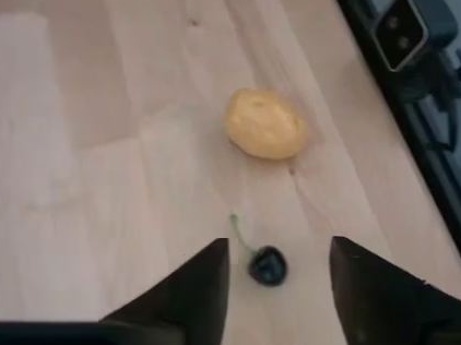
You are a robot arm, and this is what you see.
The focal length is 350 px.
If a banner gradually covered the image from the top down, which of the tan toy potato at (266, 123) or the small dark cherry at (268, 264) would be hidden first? The tan toy potato.
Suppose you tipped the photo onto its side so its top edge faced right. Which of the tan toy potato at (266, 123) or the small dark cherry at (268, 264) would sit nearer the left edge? The small dark cherry.
